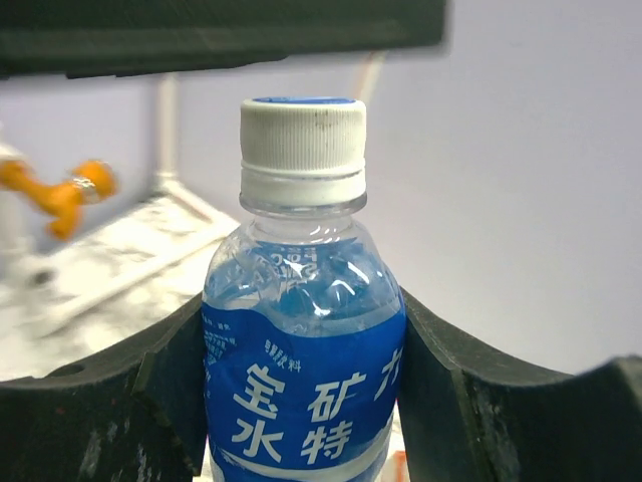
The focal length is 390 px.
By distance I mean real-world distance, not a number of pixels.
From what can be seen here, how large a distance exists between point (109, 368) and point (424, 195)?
1.993 ft

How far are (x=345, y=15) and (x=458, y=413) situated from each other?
68 millimetres

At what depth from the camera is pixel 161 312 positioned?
635 mm

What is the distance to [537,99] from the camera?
0.507 metres

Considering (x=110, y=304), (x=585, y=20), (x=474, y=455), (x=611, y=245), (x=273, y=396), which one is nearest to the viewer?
(x=474, y=455)

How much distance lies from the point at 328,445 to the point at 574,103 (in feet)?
1.823

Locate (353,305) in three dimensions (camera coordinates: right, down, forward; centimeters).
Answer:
(0.7, 1.5, 9.4)

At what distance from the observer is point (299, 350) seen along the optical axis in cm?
8.7

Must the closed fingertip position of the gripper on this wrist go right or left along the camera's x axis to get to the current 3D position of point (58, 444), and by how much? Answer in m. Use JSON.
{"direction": "left", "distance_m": 0.033}

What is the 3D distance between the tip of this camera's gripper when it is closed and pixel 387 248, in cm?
58.6

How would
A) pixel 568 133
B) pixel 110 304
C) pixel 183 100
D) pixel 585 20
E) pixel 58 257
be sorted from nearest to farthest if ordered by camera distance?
pixel 585 20 → pixel 568 133 → pixel 110 304 → pixel 58 257 → pixel 183 100

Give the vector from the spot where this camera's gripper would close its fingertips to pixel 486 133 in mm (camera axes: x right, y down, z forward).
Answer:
(235, -176, 404)

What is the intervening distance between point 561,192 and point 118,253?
2.378 feet

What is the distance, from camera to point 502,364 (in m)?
0.074

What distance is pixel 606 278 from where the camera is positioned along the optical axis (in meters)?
0.583

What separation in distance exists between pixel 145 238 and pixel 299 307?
738mm

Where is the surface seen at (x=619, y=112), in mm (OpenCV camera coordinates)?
(364, -161, 479)

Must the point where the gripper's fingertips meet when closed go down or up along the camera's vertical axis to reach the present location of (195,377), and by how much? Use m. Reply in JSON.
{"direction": "down", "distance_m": 0.017}

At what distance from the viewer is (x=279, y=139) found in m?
0.089

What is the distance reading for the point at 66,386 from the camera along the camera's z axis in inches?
2.43

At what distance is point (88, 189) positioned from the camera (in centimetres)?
35.8

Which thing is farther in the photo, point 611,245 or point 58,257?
point 58,257

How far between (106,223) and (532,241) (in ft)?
2.477

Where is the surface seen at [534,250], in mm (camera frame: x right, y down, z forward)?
(327, 10, 608)

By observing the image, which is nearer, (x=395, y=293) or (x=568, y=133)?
(x=395, y=293)

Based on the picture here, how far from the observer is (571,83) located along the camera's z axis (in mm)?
484

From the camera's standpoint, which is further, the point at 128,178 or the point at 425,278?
the point at 128,178
